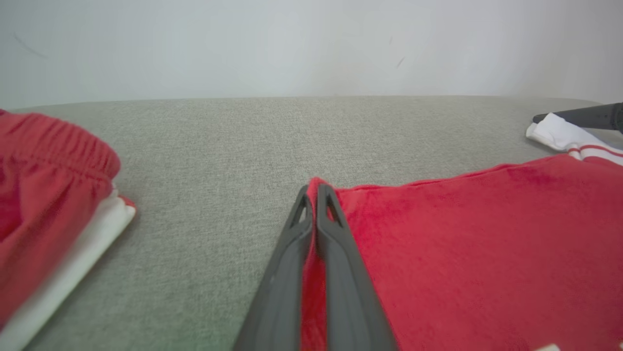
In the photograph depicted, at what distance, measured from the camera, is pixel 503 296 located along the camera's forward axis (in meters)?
0.097

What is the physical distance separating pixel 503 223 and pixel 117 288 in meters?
0.188

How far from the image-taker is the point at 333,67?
397mm

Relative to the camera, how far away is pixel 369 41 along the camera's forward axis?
1.262ft

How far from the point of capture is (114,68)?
321 millimetres

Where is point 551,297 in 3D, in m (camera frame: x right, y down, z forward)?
(0.107, 0.056, 0.097)

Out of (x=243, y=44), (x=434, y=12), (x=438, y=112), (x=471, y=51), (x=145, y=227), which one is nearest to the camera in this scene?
(x=145, y=227)

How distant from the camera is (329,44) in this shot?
37.2cm

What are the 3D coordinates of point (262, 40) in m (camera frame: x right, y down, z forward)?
(-0.067, -0.187, 0.346)

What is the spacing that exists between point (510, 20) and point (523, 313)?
544 millimetres

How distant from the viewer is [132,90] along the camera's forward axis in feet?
1.129

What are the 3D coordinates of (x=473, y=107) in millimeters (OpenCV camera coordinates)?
(201, -73, 282)

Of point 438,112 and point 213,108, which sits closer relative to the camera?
point 213,108

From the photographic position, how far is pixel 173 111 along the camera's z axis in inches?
8.36

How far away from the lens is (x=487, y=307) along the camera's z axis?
0.093 metres

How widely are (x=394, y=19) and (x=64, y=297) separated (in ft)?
1.527

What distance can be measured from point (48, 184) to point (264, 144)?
0.116 meters

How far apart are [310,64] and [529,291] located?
0.374 metres

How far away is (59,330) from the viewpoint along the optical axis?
0.256ft

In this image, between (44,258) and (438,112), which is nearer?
(44,258)

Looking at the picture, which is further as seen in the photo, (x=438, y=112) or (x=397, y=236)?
(x=438, y=112)

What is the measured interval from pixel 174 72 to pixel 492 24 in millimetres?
549

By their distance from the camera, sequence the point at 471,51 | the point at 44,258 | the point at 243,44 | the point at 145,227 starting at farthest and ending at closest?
the point at 471,51 → the point at 243,44 → the point at 145,227 → the point at 44,258
